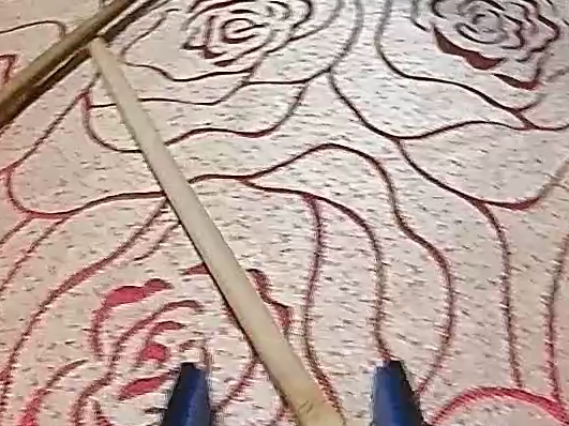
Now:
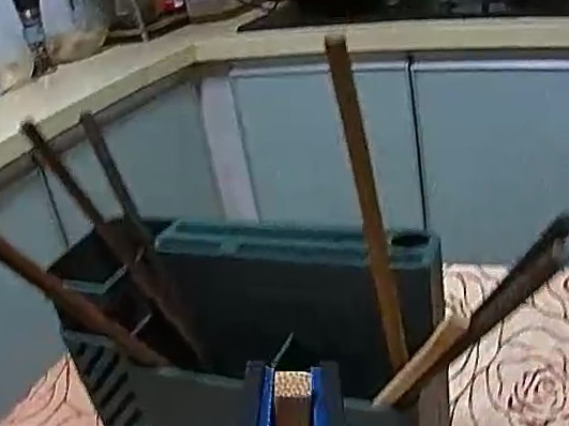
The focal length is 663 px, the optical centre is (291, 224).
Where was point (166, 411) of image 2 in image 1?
out of view
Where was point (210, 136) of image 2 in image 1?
out of view
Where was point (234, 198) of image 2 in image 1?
out of view
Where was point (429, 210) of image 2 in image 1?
out of view
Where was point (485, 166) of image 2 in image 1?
out of view
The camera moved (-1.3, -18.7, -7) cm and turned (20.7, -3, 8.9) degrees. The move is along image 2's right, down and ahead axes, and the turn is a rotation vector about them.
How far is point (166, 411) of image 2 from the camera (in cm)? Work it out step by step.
Same point in image 1: out of view, so can't triangulate
Estimated depth ~ 35.5 cm
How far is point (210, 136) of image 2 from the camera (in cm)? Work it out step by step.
Same point in image 1: out of view, so can't triangulate
Estimated depth ~ 136.2 cm
